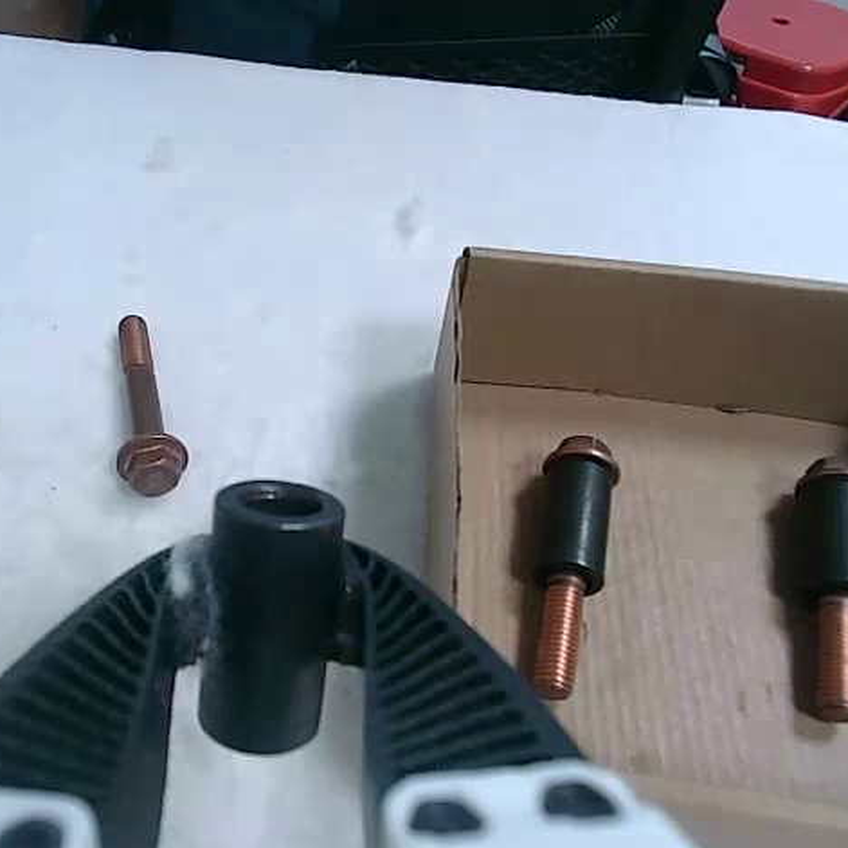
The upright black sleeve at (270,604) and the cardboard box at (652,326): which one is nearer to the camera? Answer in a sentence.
Of the upright black sleeve at (270,604) and the cardboard box at (652,326), the lower depth value goes to the upright black sleeve.

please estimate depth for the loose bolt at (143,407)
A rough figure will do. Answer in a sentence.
The loose bolt at (143,407) appears at a camera distance of 25cm.

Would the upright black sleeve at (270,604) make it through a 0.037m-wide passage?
Yes

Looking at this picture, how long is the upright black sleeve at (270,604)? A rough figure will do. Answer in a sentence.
The longest side of the upright black sleeve at (270,604) is approximately 4cm.

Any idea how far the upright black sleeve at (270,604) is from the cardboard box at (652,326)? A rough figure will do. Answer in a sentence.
The estimated distance from the cardboard box at (652,326) to the upright black sleeve at (270,604) is 17cm.

